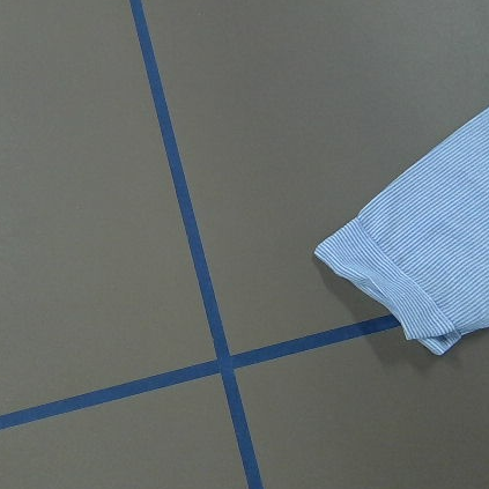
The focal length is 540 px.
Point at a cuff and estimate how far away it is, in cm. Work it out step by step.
Position in the image: (350, 252)
Opposite edges: (334, 235), (444, 352)
Span in pixels = √((444 − 334)² + (352 − 235)²) = 161 px
True span ≈ 11.2 cm
Depth = focal length × true span ÷ span in pixels = 540 × 11.2 ÷ 161 = 37.6 cm
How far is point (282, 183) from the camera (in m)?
0.427
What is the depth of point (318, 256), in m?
0.406
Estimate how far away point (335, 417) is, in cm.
38.4
